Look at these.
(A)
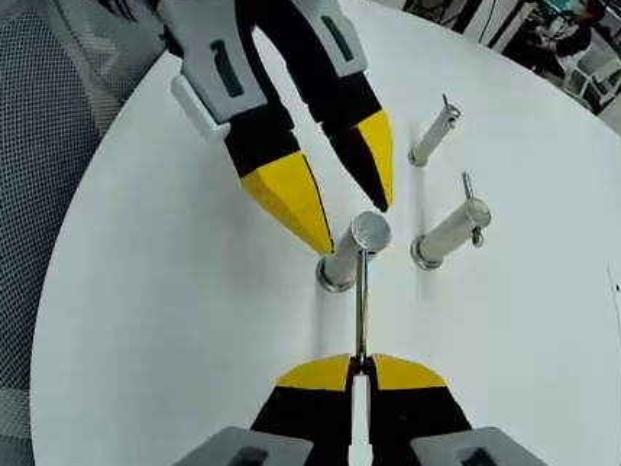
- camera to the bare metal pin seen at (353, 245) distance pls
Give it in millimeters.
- 140 mm
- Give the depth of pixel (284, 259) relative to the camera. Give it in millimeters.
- 189 mm
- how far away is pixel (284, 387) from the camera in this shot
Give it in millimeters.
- 83 mm
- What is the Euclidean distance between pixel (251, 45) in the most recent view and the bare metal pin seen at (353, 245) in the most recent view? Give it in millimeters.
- 100 mm
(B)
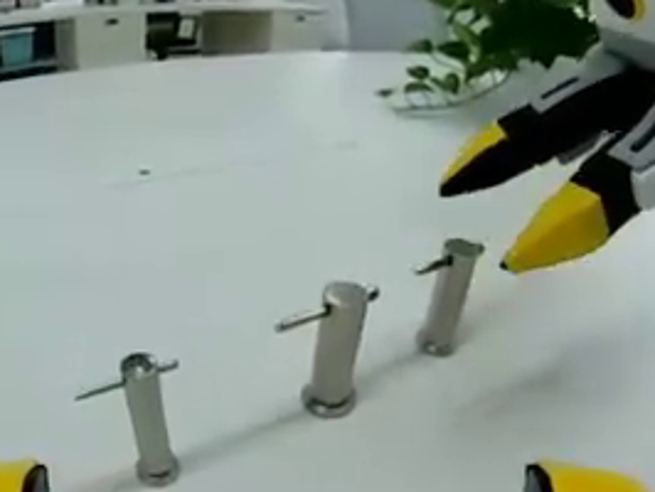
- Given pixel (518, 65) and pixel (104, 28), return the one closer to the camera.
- pixel (518, 65)
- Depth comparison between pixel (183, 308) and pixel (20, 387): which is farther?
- pixel (183, 308)
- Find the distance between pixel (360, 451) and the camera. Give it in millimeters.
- 222 mm
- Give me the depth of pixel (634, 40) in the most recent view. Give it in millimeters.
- 208 mm
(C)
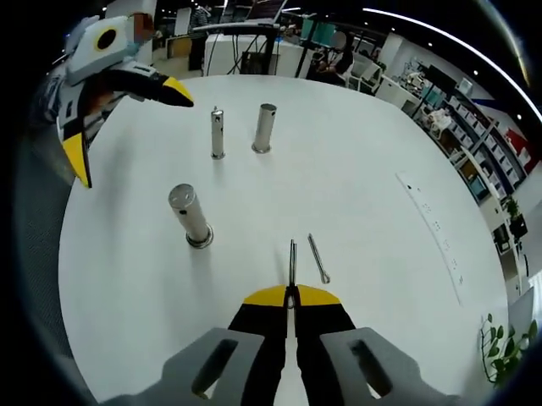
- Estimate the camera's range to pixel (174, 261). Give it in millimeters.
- 134 mm
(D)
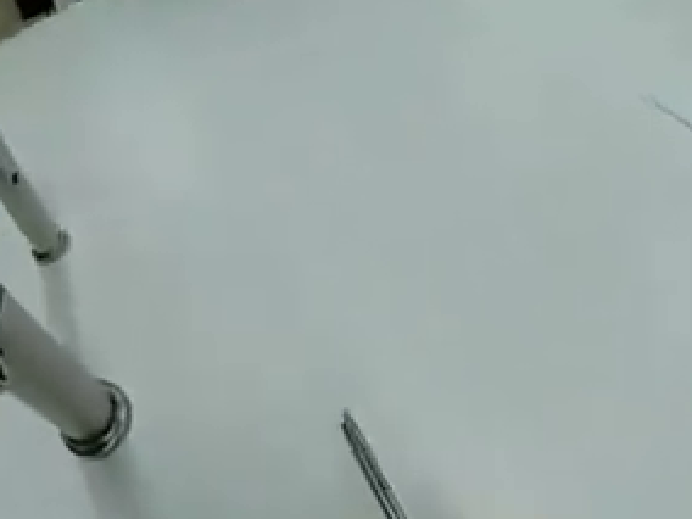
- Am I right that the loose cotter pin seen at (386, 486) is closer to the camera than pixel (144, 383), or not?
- yes
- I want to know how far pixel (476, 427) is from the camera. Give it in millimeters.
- 136 mm
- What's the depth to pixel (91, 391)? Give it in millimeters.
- 133 mm
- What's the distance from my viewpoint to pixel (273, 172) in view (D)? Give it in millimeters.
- 212 mm
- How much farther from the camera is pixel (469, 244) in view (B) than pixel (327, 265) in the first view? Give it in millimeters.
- 89 mm
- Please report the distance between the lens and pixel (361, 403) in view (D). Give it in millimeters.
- 144 mm
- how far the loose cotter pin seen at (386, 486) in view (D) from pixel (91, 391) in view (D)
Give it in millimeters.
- 88 mm
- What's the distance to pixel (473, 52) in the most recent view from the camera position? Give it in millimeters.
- 270 mm
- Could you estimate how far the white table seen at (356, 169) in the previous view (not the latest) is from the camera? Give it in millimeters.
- 259 mm
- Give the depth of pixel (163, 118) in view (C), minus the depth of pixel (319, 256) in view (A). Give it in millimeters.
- 42 mm
